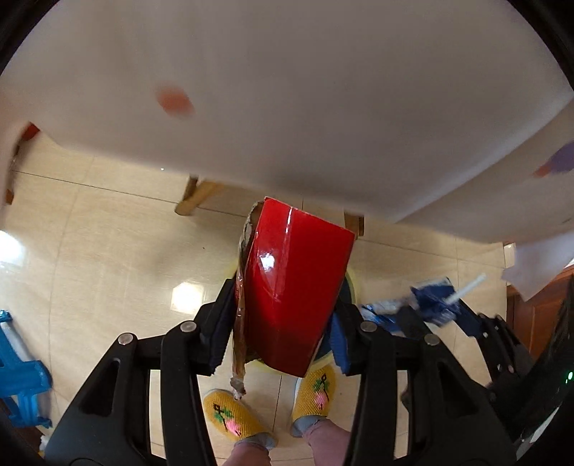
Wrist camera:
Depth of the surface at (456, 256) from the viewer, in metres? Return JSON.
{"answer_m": 0.76}
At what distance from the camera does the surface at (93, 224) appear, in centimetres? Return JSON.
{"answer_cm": 51}
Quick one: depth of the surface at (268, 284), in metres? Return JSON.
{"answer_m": 0.09}
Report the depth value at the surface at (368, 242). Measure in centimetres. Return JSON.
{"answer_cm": 67}
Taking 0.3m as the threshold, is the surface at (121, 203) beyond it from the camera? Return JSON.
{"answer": true}
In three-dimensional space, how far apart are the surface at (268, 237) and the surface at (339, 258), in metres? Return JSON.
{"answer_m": 0.03}
